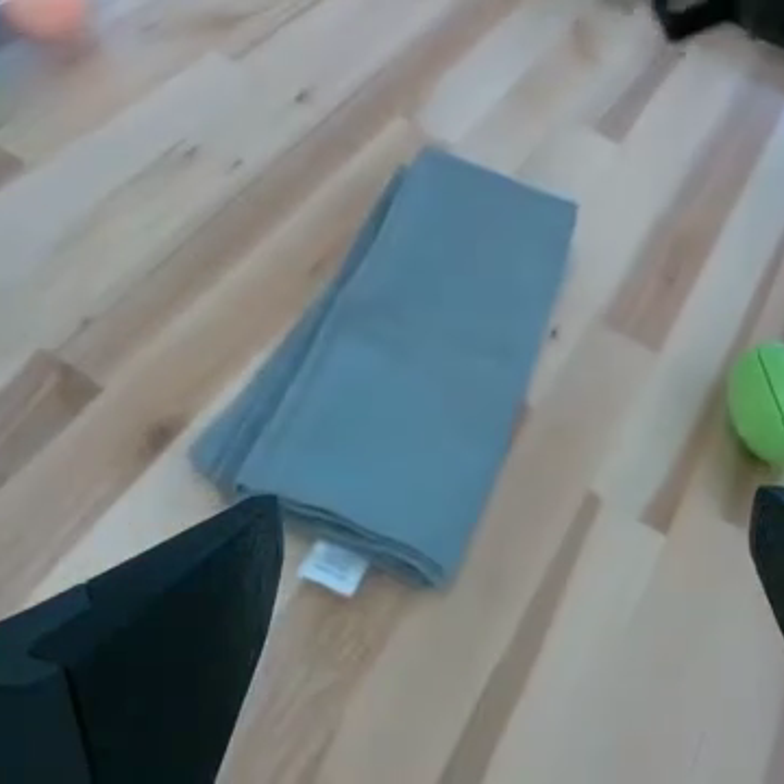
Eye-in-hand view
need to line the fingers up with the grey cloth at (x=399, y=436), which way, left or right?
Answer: For the grey cloth at (x=399, y=436), it's left.
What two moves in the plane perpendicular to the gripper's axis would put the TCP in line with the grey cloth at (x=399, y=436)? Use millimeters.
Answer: You'd move 34 millimeters to the left and 73 millimeters down.
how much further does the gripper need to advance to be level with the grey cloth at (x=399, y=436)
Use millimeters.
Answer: Approx. 207 millimeters.
